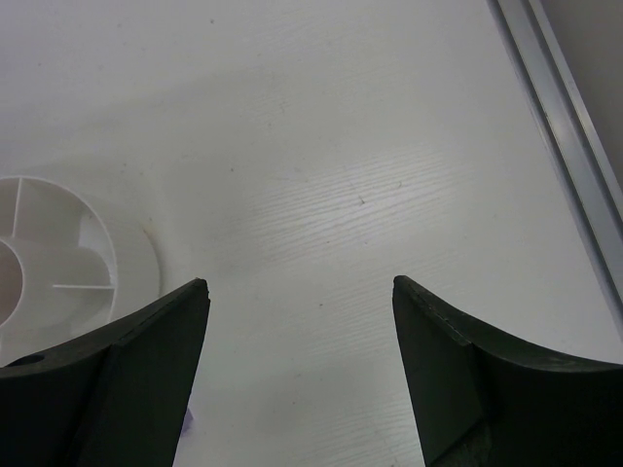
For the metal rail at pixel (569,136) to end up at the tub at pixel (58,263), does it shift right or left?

left

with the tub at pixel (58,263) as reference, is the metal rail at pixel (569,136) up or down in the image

up

